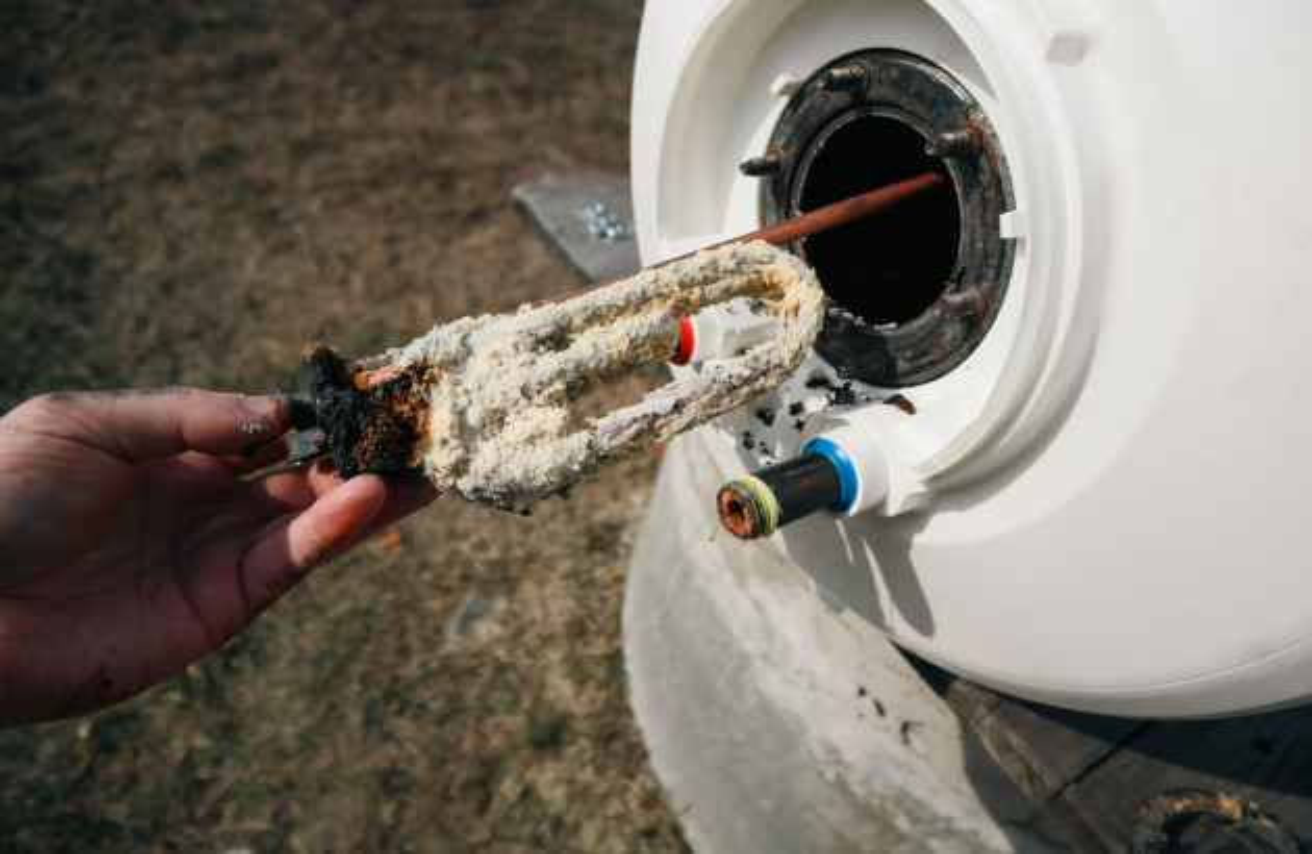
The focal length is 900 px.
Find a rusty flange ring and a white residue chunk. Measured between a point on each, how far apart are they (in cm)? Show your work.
Rusty flange ring: pixel (973, 225), depth ≈ 29.7 cm
White residue chunk: pixel (582, 350), depth ≈ 29.2 cm
Difference across the image ≈ 13.6 cm
Depth difference = 29.7 - 29.2 = 0.5 cm
Distance = sqrt(difference across the image^2 + depth difference^2) = sqrt(13.6^2 + 0.5^2) = 13.6 cm
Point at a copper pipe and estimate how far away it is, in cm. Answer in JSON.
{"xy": [769, 236], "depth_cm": 32.6}
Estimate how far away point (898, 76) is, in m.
0.312
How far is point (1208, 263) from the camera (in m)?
0.241
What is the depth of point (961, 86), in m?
0.296
